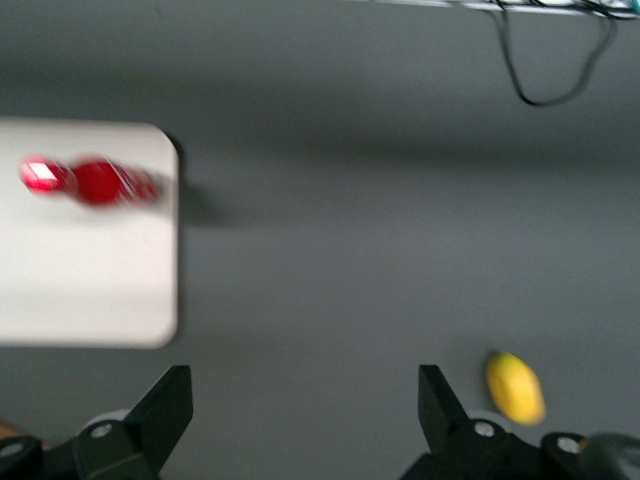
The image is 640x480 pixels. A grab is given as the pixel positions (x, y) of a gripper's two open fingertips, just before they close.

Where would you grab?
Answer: [[490, 402], [533, 370]]

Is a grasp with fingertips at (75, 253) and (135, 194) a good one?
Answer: No

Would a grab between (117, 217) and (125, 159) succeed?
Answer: No

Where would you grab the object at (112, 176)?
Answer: [[75, 211], [82, 152]]

